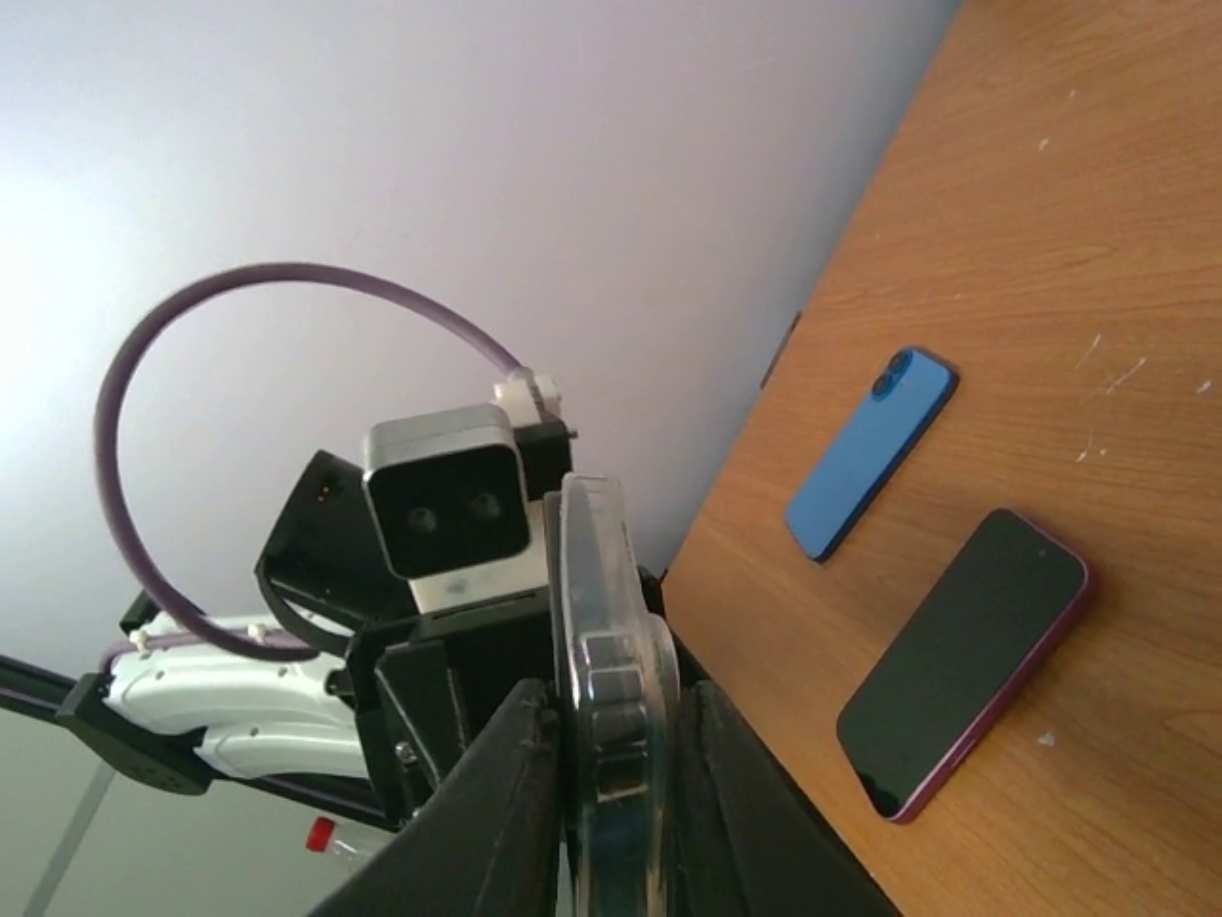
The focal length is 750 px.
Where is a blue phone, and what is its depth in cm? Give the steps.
Position in the image: (913, 386)
Edge pixels: (799, 542), (935, 358)
Apparent span = √((935 - 799)² + (542 - 358)²) = 229 px
Physical span ≈ 14.7 cm
Depth = focal length × physical span / apparent span = 750 × 14.7 / 229 = 48.1 cm
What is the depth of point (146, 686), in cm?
41.4
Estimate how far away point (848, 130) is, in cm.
75.1
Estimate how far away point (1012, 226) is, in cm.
46.1
